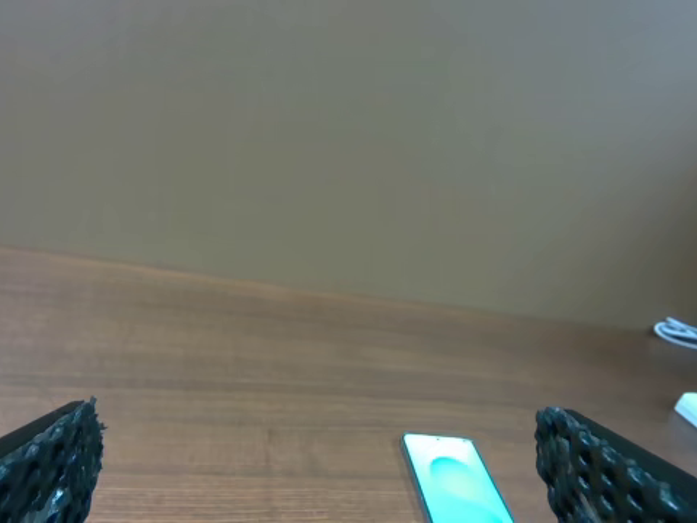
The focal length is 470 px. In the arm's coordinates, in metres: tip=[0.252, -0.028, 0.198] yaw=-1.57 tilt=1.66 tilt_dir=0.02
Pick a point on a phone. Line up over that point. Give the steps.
Phone: at (459, 493)
Where the gripper would land: below the image
Error right in the image: about 0.156 m
Error up in the image: about 0.205 m
Image right, in the arm's axes = (cos(yaw), sin(yaw)) = (cos(-1.57), sin(-1.57)) = (0.001, -1.000)
Image up, in the arm's axes = (-sin(yaw), cos(yaw)) = (1.000, 0.001)
Move = error right * image right + error up * image up = 0.156 * (0.001, -1.000) + 0.205 * (1.000, 0.001) = (0.205, -0.156) m
New position = tip + move = (0.252, -0.028) + (0.205, -0.156) = (0.457, -0.184) m
Distance to move = sqrt(0.205^2 + (-0.156)^2) = 0.258 m
Lined up before the move (within 0.02 m)? 0.258 >= 0.02, so no
